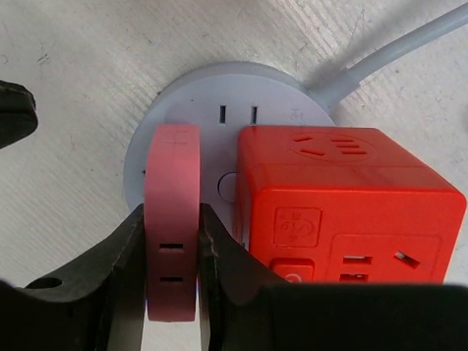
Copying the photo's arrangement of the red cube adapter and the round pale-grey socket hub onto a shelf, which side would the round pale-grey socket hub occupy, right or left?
left
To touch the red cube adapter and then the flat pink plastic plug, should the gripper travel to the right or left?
left
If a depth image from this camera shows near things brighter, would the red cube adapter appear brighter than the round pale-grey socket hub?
yes
